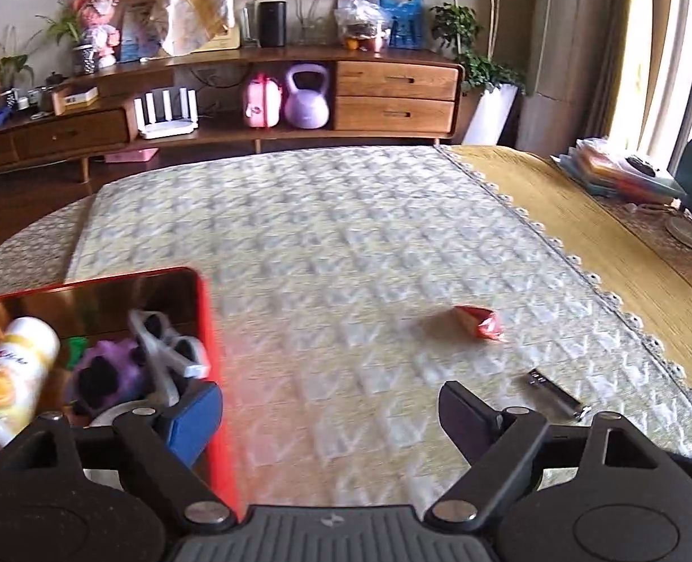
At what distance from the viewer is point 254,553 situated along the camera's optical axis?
0.048m

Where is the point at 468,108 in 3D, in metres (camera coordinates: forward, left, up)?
(1.648, -0.526, 0.736)

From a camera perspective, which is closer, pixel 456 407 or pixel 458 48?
pixel 456 407

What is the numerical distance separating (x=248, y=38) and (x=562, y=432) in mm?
1923

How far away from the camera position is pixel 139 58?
1.503 metres

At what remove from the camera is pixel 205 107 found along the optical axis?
5.688 feet

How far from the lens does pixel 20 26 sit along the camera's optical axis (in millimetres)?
1277

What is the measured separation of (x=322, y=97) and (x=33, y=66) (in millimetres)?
1442

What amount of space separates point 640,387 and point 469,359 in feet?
0.520

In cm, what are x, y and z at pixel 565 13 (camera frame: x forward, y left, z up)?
(134.6, -93.5, 112.7)

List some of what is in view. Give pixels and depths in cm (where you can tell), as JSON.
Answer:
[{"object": "sideboard", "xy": [393, 91], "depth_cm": 155.8}, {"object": "red tin box", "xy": [218, 363]}, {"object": "white-and-yellow bottle", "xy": [9, 380], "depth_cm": 19.2}, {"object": "purple toy", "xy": [108, 374], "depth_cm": 21.1}, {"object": "small red wrapped packet", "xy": [480, 323], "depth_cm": 31.9}, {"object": "dark battery-like cylinder", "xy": [559, 396], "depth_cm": 27.4}]

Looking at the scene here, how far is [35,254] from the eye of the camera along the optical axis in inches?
15.49

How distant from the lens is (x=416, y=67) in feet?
4.950

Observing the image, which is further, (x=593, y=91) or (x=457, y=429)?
(x=593, y=91)

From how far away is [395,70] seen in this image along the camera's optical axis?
4.941 ft

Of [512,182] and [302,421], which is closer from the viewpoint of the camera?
[302,421]

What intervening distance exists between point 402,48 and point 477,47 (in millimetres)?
338

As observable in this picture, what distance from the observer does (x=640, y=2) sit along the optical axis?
1095 mm
